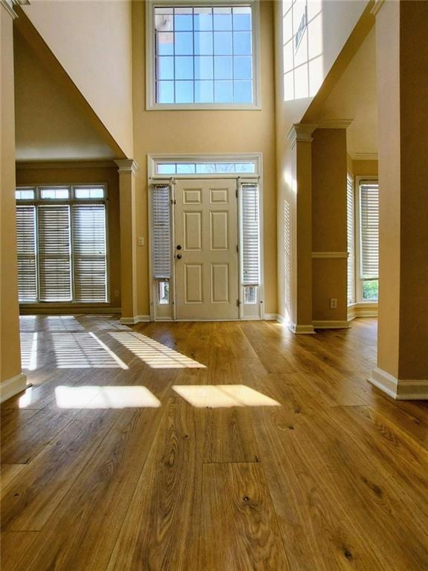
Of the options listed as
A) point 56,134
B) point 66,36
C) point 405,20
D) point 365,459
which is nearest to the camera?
point 365,459

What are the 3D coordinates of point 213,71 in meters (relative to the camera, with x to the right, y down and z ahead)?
(-0.01, -3.15, 4.74)

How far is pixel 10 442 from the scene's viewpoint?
4.21 feet

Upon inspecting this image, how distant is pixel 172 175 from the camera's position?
462 cm

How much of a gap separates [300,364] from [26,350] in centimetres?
244

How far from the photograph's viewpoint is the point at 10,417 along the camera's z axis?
151cm

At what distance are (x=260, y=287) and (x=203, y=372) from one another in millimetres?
2658

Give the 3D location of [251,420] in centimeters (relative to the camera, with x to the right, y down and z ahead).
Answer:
(17, 61, 145)

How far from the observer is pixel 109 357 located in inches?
105

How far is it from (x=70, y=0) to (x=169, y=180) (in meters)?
2.28

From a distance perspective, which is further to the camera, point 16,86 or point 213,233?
point 213,233

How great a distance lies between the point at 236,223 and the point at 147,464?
3865 millimetres

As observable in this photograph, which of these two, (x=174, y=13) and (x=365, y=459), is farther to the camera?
(x=174, y=13)

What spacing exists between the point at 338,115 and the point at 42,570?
418 centimetres

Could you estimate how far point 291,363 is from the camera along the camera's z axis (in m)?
2.39

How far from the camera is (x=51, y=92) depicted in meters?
3.30

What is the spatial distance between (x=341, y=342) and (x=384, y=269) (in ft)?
4.78

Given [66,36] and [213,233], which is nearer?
[66,36]

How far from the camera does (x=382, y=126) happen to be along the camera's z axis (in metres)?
1.84

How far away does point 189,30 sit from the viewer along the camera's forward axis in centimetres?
477

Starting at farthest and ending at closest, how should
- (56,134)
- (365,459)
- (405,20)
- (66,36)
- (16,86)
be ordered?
(56,134)
(16,86)
(66,36)
(405,20)
(365,459)

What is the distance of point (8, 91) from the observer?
5.74 ft

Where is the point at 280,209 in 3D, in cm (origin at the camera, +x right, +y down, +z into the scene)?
(90, -103, 434)
